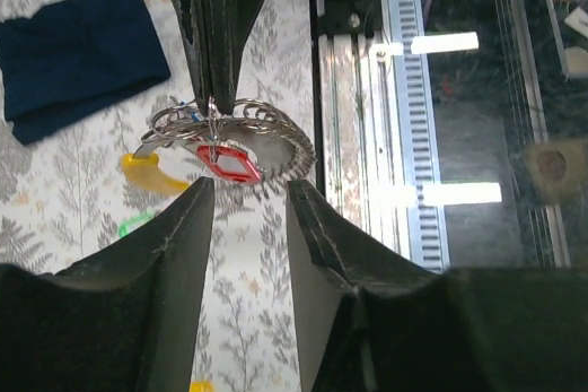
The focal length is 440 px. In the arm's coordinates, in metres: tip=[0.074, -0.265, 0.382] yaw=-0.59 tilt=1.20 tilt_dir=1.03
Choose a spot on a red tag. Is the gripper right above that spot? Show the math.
Red tag: at (234, 166)
Spot straight below the gripper: (297, 249)
Error right in the image ≈ -0.012 m
Error up in the image ≈ 0.017 m
Image right, in the arm's axes = (cos(yaw), sin(yaw)) = (cos(-0.59), sin(-0.59)) = (0.831, -0.556)
Image up, in the arm's axes = (-sin(yaw), cos(yaw)) = (0.556, 0.831)
Move = error right * image right + error up * image up = -0.012 * (0.831, -0.556) + 0.017 * (0.556, 0.831) = (-0.001, 0.021) m
Target = tip + move = (0.074, -0.265) + (-0.001, 0.021) = (0.073, -0.244) m
Length of the move = sqrt((-0.001)^2 + 0.021^2) = 0.021 m
Lined up (within 0.02 m)? 0.021 >= 0.02, so no
